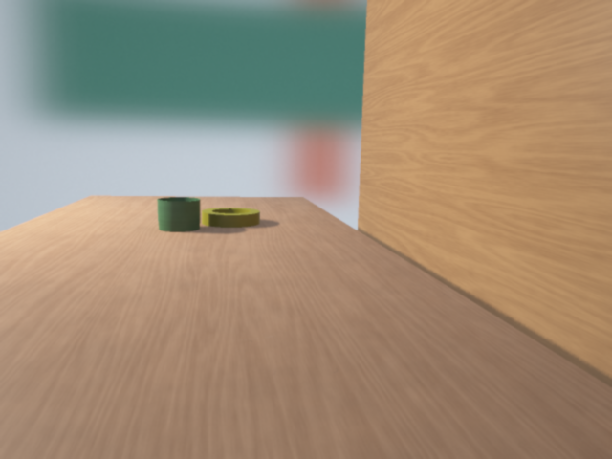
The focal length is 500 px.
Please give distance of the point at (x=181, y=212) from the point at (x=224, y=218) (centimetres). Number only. 9
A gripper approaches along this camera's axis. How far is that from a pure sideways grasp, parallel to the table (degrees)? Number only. 9
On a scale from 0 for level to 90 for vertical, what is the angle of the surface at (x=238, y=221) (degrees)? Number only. 90
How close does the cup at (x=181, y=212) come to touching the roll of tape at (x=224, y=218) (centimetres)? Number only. 2
